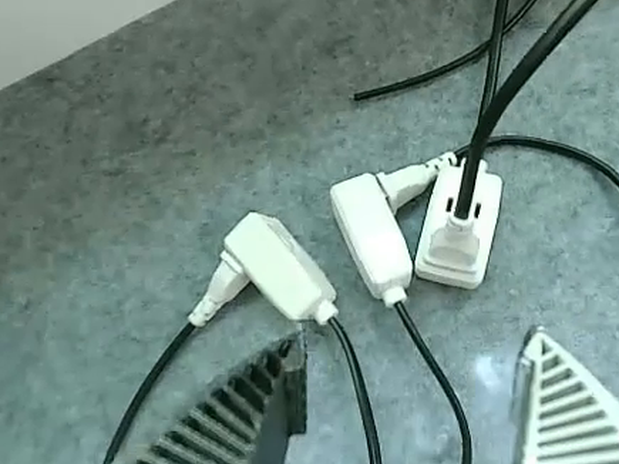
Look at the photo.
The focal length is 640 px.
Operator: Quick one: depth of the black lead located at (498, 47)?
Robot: Around 311 mm.
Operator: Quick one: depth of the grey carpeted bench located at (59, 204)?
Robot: Around 341 mm.
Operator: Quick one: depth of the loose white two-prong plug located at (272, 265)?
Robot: Around 279 mm.
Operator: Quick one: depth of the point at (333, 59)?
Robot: Around 332 mm.
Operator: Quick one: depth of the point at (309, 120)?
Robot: Around 326 mm.
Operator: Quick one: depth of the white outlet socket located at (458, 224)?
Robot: Around 253 mm.
